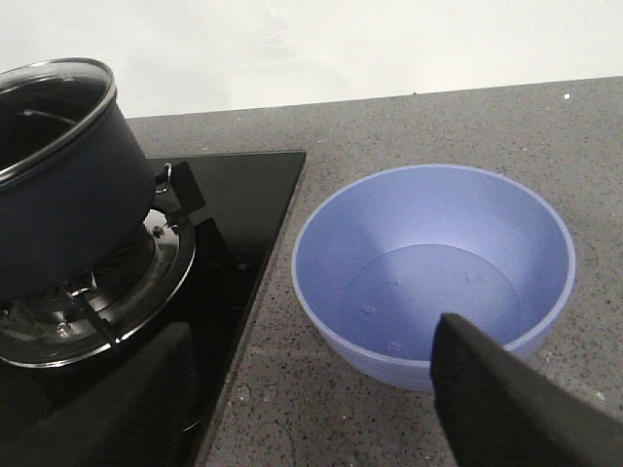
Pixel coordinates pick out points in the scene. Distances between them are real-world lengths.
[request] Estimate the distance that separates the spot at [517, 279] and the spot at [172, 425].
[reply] roughly 251mm
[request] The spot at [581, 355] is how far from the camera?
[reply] roughly 275mm
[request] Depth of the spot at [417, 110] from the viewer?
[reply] roughly 504mm
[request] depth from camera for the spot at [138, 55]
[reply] roughly 574mm
